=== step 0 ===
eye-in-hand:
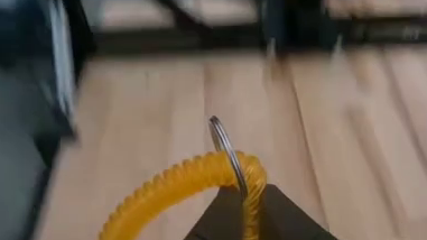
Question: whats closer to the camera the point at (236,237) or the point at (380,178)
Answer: point at (236,237)

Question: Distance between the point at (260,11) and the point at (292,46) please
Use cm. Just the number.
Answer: 10.1

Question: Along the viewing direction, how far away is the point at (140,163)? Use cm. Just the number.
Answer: 47.5

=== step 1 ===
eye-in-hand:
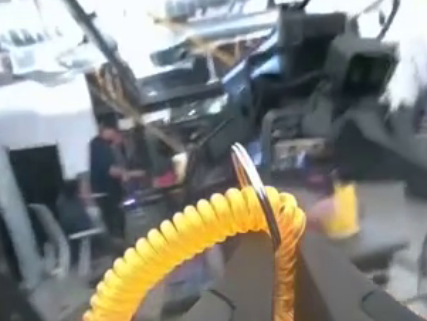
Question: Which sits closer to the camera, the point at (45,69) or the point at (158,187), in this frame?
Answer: point at (158,187)

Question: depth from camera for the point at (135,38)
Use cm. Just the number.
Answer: 479.5

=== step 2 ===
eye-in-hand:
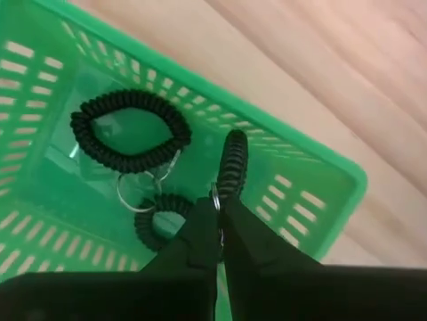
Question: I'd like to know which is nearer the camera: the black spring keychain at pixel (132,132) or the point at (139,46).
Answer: point at (139,46)

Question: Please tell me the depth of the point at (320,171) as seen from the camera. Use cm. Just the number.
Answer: 13.3

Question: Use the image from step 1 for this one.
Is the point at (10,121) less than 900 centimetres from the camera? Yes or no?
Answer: Yes.

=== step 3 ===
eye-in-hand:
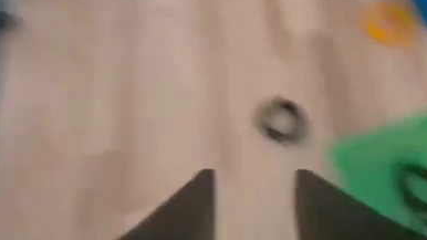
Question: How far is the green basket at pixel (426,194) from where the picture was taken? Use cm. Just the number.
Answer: 32.8

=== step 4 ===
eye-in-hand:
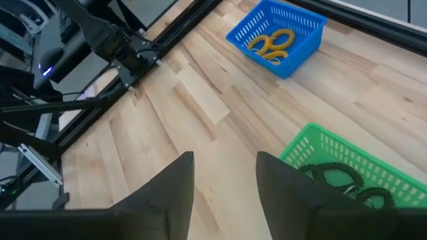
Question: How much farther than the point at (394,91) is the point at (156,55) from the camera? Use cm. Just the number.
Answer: 30.6

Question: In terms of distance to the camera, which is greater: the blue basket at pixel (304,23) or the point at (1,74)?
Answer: point at (1,74)

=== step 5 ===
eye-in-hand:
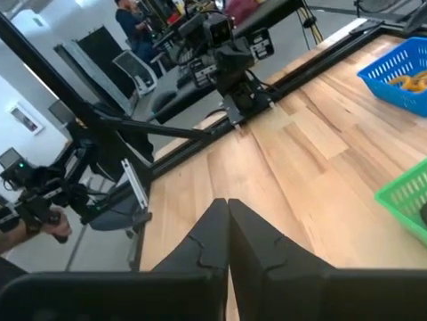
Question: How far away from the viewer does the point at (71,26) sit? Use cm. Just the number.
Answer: 484.8

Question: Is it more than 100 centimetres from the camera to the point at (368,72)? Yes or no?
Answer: No.

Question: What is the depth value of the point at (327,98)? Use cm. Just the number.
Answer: 65.6

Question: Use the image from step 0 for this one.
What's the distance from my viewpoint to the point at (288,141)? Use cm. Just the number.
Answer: 49.0

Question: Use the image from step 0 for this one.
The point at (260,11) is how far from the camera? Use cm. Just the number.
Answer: 65.8

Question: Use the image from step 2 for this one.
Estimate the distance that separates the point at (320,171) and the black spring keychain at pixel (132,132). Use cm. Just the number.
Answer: 9.6

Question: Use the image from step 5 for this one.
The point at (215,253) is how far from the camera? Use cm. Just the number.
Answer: 6.5

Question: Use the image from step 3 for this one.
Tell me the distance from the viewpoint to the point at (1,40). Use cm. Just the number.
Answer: 55.5

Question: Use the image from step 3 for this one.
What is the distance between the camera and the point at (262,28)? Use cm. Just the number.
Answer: 45.2

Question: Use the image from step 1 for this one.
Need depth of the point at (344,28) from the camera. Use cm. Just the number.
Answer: 43.3

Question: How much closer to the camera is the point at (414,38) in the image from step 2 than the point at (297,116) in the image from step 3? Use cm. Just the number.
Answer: 21.6

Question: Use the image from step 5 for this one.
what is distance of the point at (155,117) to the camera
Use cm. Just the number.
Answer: 115.9

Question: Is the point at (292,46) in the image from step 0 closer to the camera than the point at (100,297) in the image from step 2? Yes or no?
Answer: No.

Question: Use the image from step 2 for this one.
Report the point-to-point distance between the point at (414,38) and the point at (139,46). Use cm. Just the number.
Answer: 16.6

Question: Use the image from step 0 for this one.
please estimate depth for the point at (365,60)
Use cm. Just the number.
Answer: 59.7

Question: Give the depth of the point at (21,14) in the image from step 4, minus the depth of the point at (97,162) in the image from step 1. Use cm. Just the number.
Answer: -129.2

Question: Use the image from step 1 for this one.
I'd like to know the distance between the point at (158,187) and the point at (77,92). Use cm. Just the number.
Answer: 150.4

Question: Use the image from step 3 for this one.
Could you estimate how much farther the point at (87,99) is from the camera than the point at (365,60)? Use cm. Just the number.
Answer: 6.8

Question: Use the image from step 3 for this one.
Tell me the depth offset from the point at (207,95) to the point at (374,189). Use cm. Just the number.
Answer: -8.8

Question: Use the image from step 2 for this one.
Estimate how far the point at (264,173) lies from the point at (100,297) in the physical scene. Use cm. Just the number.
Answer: 14.6

